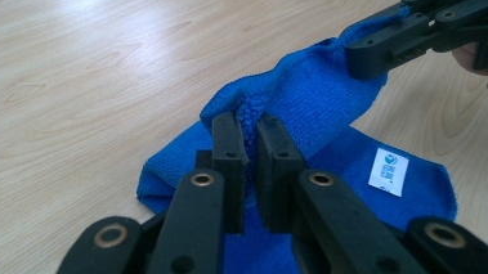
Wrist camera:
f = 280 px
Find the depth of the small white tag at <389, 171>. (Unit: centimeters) 20.4 centimeters
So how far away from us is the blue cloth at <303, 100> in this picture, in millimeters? 120 millimeters
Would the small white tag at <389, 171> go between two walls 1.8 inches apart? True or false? true
